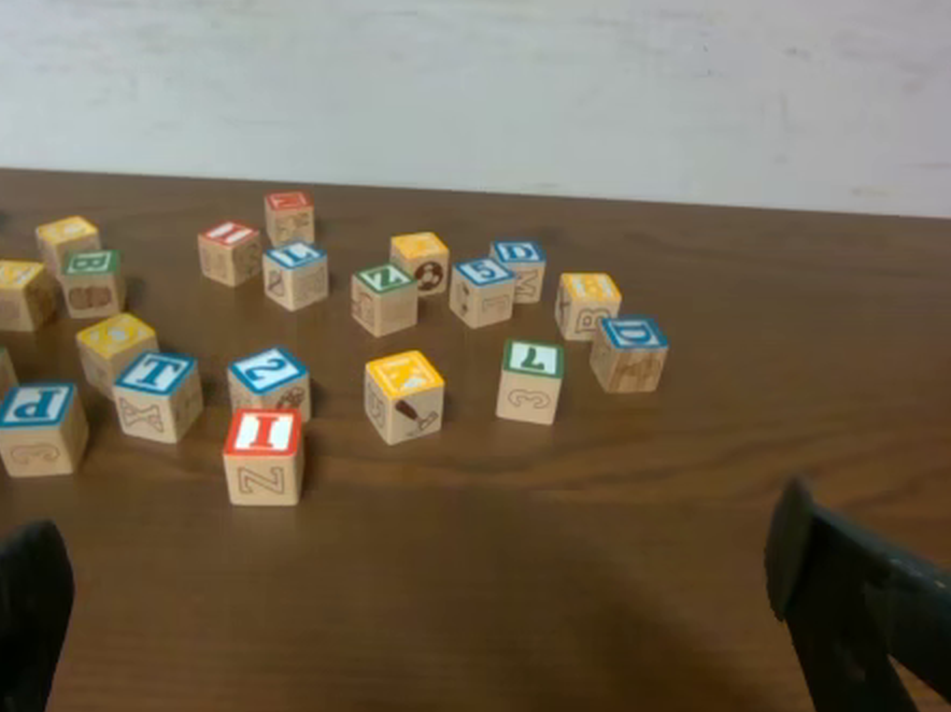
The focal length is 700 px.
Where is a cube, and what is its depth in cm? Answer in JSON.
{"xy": [405, 388], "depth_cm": 32.9}
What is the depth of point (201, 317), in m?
0.425
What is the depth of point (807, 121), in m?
0.571
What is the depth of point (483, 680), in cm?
24.2
